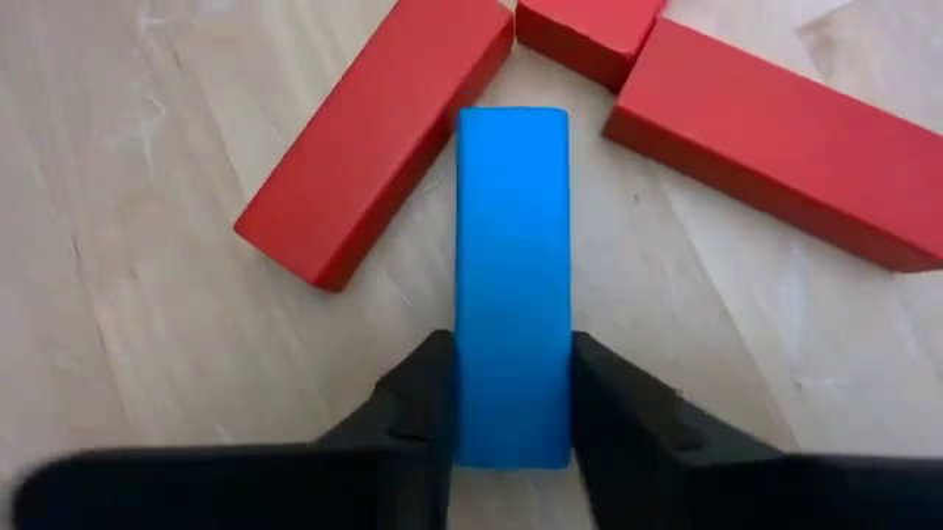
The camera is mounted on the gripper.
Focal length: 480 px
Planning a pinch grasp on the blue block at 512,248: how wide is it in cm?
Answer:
2.2 centimeters
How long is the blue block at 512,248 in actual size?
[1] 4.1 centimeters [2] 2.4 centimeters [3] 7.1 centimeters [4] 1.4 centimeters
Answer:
3
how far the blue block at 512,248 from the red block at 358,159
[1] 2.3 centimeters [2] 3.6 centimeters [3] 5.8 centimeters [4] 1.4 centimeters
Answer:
2
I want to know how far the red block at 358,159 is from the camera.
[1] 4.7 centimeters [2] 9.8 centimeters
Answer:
2
